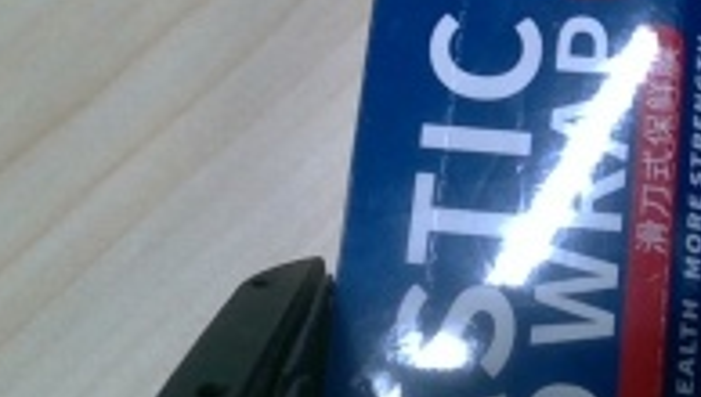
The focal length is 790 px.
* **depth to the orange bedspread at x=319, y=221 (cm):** Orange bedspread not visible.
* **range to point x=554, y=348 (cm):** 8.6
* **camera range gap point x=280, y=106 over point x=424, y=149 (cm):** 7.1
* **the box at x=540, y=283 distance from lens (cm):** 9.1
